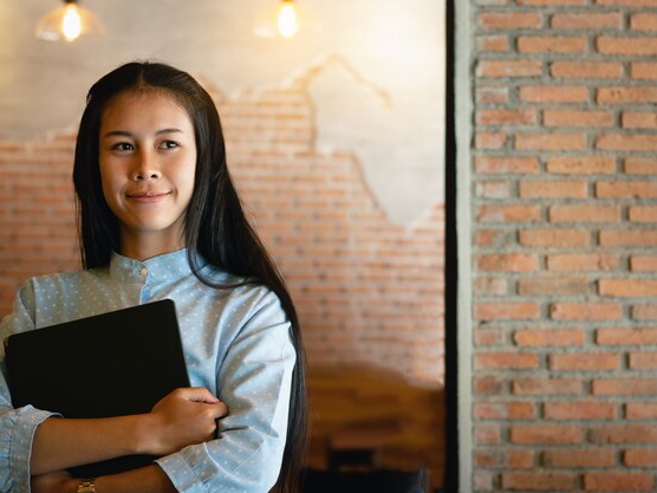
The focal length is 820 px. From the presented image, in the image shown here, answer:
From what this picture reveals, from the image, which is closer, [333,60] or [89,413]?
[89,413]

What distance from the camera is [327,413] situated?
3.48m

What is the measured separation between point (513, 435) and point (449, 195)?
0.90 meters

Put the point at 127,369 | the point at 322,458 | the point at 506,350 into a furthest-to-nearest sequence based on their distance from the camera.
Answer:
the point at 322,458 → the point at 506,350 → the point at 127,369

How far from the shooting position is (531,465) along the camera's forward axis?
285 centimetres

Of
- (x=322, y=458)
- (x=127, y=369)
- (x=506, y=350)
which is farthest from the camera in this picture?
(x=322, y=458)

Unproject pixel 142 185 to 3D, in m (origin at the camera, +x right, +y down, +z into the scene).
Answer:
(-0.32, -0.11, 1.41)

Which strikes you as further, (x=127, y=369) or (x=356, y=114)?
(x=356, y=114)

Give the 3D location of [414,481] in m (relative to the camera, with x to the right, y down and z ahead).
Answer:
(0.23, 0.64, 2.25)

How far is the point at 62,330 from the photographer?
1321 mm

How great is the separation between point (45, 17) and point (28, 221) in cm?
92

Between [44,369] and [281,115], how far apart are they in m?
2.50

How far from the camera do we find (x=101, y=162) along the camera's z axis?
1.45m

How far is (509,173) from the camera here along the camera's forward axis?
9.38 feet

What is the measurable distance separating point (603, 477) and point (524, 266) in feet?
2.56

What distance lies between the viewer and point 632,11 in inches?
113

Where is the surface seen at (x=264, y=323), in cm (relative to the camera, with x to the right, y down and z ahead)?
(-11, 13, 138)

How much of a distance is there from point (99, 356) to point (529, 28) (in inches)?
82.9

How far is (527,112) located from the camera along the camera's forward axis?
2865 millimetres

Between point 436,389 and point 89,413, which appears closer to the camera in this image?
point 89,413

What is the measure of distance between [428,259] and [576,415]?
906 mm

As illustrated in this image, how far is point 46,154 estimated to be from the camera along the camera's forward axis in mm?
3722

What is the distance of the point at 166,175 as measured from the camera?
4.67 ft
